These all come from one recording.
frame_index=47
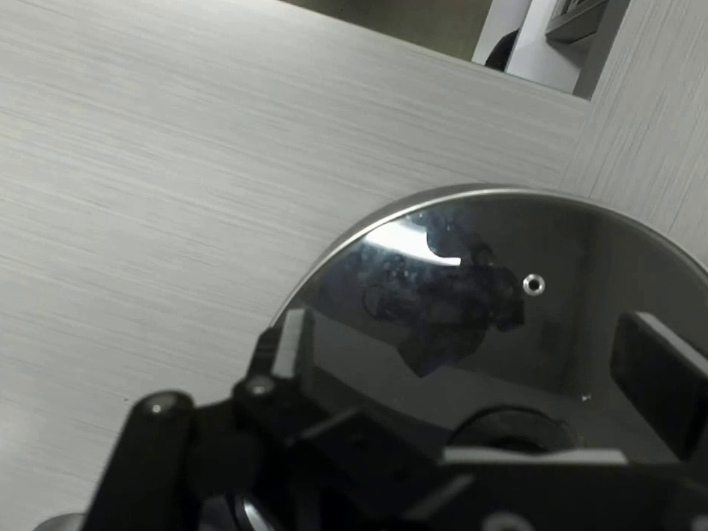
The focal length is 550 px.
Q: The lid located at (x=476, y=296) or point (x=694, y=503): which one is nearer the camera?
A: Point (x=694, y=503)
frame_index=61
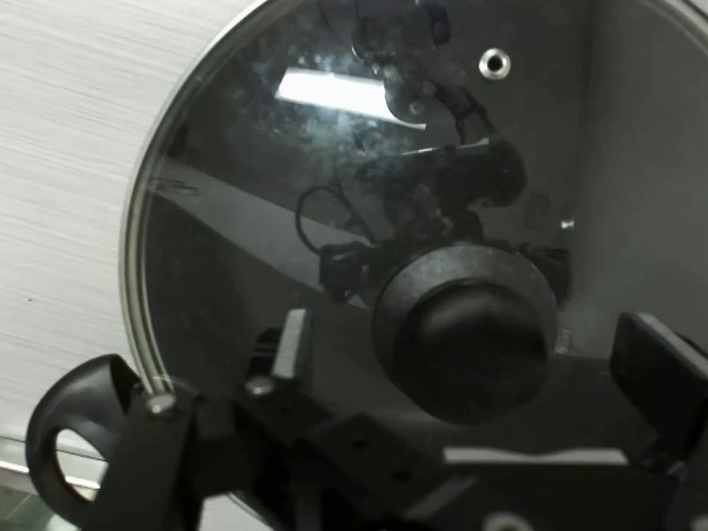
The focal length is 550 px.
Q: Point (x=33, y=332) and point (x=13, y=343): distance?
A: About 0.016 meters
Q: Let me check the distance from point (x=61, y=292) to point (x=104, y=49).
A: About 0.143 meters
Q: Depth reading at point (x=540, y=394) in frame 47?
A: About 0.246 meters
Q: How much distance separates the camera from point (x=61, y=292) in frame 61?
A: About 0.330 meters
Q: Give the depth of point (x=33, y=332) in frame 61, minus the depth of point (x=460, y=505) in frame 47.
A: 0.264 meters
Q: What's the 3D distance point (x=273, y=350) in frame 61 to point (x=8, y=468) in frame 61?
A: About 0.311 meters
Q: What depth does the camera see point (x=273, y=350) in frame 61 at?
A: About 0.136 meters
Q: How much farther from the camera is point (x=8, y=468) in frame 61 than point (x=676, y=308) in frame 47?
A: 0.108 meters
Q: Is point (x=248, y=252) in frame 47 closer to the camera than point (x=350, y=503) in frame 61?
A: No
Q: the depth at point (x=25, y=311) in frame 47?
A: About 0.383 meters
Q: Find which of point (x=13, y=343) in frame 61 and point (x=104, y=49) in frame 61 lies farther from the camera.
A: Point (x=13, y=343) in frame 61
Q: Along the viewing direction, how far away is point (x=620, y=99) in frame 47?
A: About 0.333 meters
